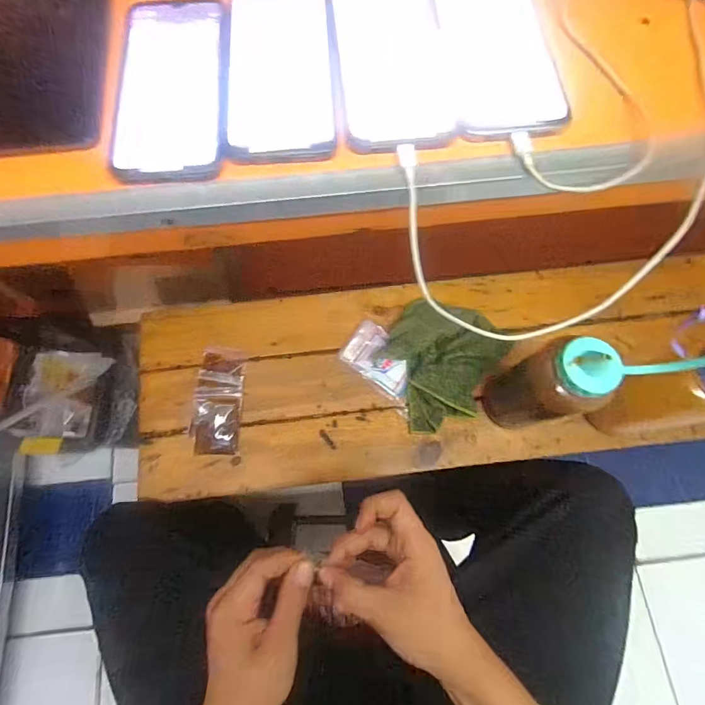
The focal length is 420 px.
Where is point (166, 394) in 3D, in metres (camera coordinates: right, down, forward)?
(-0.277, 0.061, 0.605)

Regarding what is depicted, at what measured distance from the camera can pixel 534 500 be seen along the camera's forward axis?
0.566 metres

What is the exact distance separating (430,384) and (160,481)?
404 millimetres

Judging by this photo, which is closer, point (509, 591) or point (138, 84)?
point (138, 84)

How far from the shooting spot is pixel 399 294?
660 mm

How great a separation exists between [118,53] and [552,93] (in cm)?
33.0

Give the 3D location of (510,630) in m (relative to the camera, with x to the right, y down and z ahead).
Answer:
(0.189, 0.337, 0.539)

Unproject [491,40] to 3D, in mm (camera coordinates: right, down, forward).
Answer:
(107, -244, 318)

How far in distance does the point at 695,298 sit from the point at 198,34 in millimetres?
808

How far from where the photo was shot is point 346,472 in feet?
2.013

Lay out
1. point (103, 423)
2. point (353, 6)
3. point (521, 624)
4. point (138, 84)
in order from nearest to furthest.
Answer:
1. point (138, 84)
2. point (353, 6)
3. point (521, 624)
4. point (103, 423)

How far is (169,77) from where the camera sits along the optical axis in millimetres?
291

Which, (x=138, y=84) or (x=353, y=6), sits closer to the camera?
(x=138, y=84)

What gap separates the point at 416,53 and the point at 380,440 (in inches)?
18.68

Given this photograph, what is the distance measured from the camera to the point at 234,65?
0.299m

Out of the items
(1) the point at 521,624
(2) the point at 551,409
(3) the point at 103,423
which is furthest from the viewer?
(3) the point at 103,423

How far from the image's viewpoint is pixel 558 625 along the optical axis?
0.515 m

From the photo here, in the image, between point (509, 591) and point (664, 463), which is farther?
point (664, 463)

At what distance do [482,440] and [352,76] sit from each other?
501mm

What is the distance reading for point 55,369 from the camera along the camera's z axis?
787 millimetres

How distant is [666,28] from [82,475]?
1402 mm

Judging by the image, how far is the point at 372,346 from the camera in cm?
64.2

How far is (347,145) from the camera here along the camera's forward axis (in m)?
0.290
